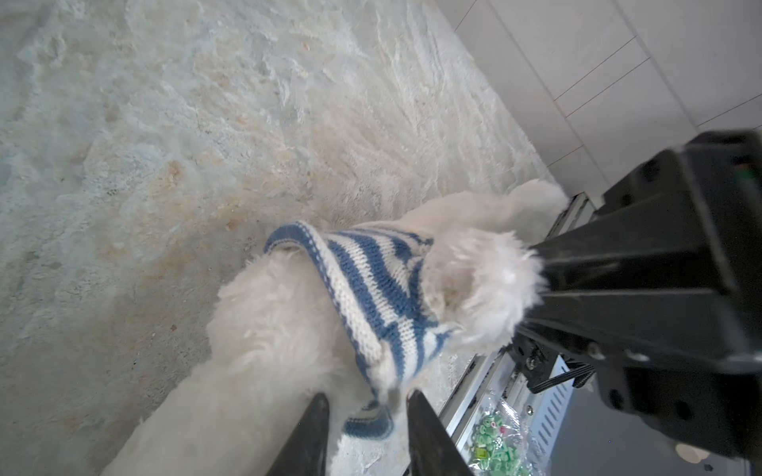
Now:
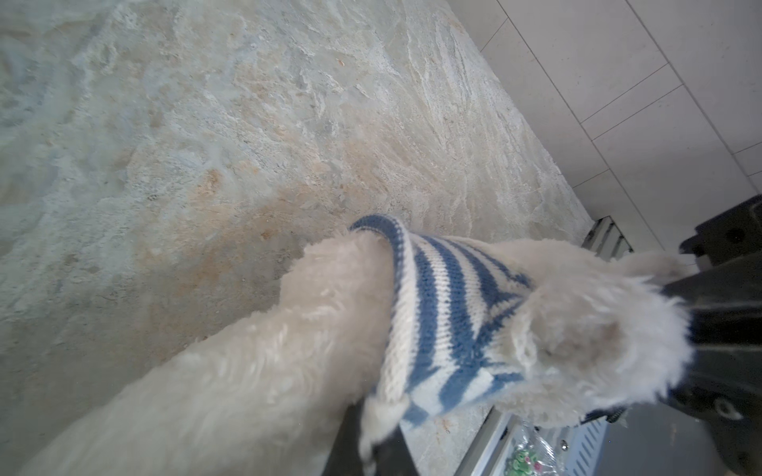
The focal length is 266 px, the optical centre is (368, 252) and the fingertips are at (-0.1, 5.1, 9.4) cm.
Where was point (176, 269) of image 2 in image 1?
[141, 261]
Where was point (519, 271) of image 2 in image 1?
[428, 236]
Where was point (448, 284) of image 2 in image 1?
[366, 261]
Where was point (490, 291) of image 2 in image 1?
[404, 253]
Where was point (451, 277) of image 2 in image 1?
[367, 253]
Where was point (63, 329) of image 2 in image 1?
[28, 324]
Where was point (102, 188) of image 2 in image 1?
[59, 185]
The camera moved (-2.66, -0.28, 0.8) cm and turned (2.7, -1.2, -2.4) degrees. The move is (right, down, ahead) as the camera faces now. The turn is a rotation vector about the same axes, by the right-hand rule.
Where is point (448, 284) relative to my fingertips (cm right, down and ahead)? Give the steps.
In image 1: (366, 261)
Lens distortion: small
Without the rotation = (366, 261) rotated by (-2.7, 1.2, 2.4) degrees = (371, 274)
Disparity in x = 371 - 448 = -77 px
Pixels from centre = 371 - 368 = 3 px
Depth = (focal length * move right - pixels from centre * move ahead) / disparity = (266 * (-2.66) - 3 * 0.8) / (-77) = (-707.56 - 2.4) / (-77) = -709.96 / (-77) = 9.2 cm
Right of the camera = (x - centre x) * depth / focal length = (448 - 368) * 9.2 / 266 = 2.8 cm
Down from the camera = (y - centre y) * depth / focal length = (284 - 252) * 9.2 / 266 = 1.1 cm
Offset = (right, down, depth) - fingertips = (2.8, 1.1, 9.2) - (-0.1, 5.1, 9.4) = (2.9, -4.0, -0.2) cm
If I closed now, would that point be between the fingertips? no
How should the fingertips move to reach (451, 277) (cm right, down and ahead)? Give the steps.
In image 1: (367, 253)
Lens distortion: small
Without the rotation = (367, 253) rotated by (-2.7, 1.2, 2.4) degrees = (372, 266)
Disparity in x = 372 - 451 = -79 px
Pixels from centre = 372 - 368 = 4 px
Depth = (focal length * move right - pixels from centre * move ahead) / disparity = (266 * (-2.66) - 4 * 0.8) / (-79) = (-707.56 - 3.2) / (-79) = -710.76 / (-79) = 9.0 cm
Right of the camera = (x - centre x) * depth / focal length = (451 - 368) * 9.0 / 266 = 2.8 cm
Down from the camera = (y - centre y) * depth / focal length = (277 - 252) * 9.0 / 266 = 0.8 cm
Offset = (right, down, depth) - fingertips = (2.8, 0.8, 9.0) - (-0.1, 5.1, 9.4) = (2.9, -4.3, -0.4) cm
If I closed now, would that point be between the fingertips? no
